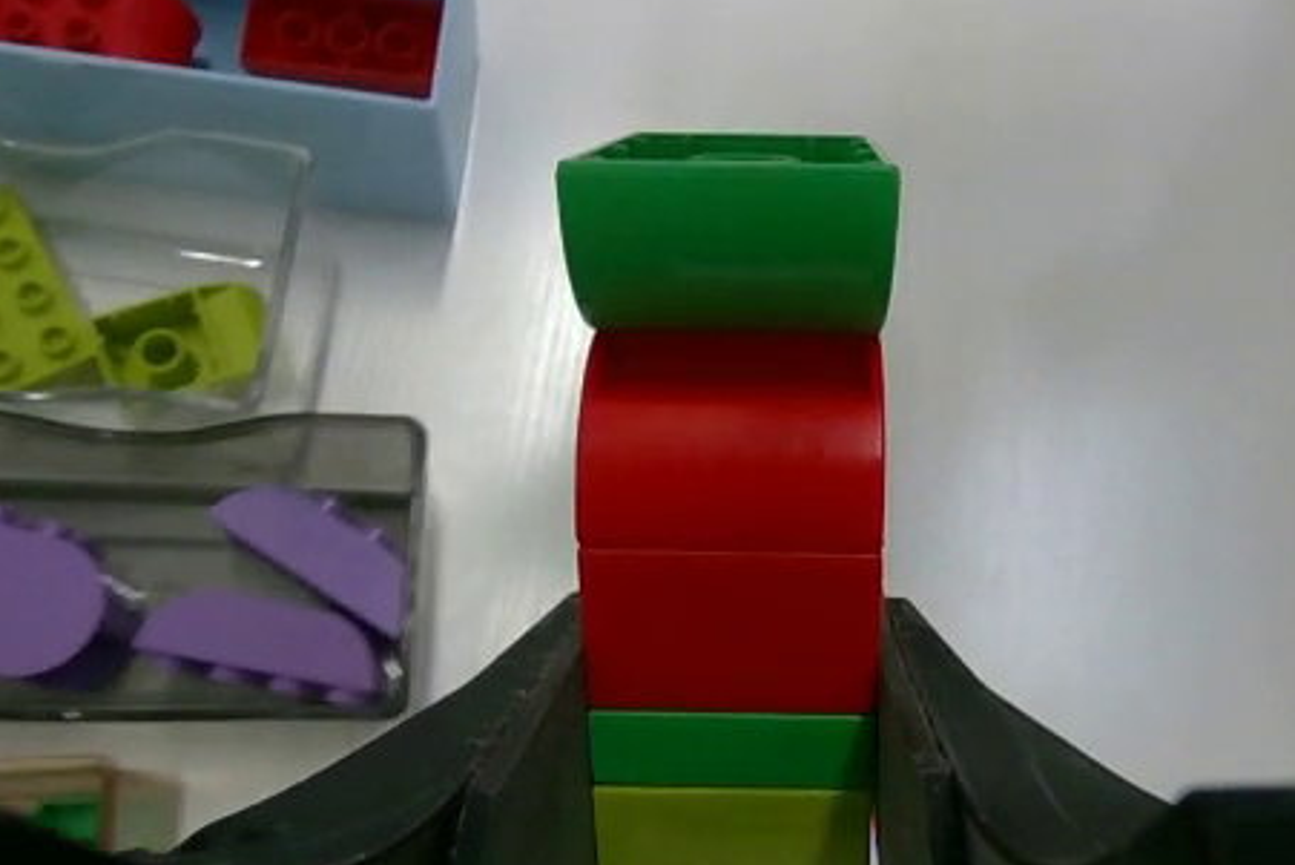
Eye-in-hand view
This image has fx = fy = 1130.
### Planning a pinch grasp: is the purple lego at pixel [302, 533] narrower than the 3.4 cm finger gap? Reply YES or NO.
YES

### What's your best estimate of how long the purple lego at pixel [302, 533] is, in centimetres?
5.6

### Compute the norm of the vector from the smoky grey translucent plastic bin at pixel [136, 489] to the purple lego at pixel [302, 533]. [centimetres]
6.6

